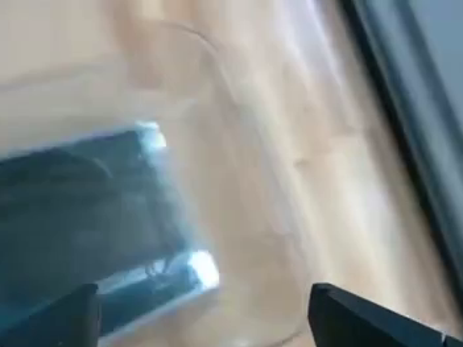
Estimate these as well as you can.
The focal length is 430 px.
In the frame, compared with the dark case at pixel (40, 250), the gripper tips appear lower.
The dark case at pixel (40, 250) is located 19.4 centimetres from the end effector's fingertips.
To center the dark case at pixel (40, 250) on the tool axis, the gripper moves 9.8 centimetres left and 4.9 centimetres down.
